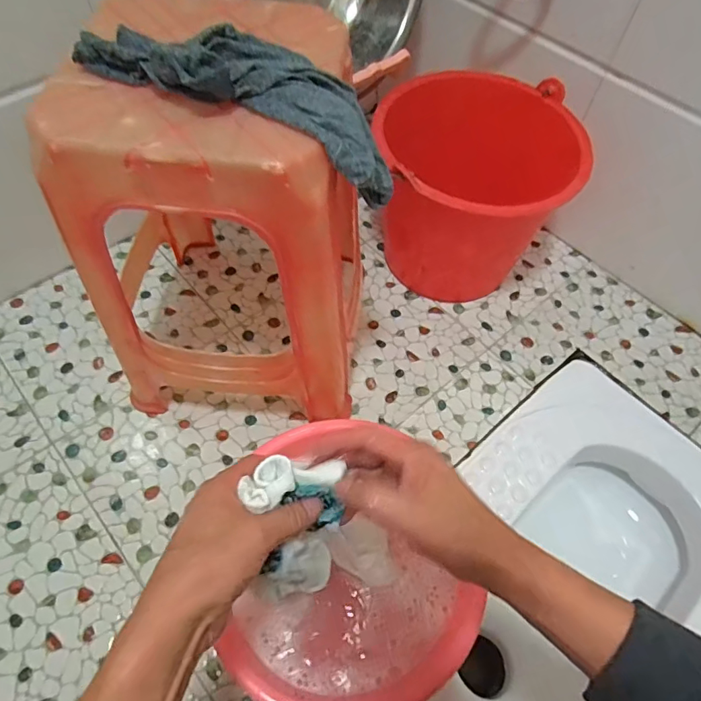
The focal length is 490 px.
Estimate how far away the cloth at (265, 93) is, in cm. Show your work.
Endpoints: (79, 34), (393, 184)
Actual span ≈ 29.5 cm
Span in the image = √((393 − 79)² + (184 − 34)²) = 348 px
Distance from the camera = focal length × actual span ÷ span in the image = 490 × 29.5 ÷ 348 = 41.5 cm
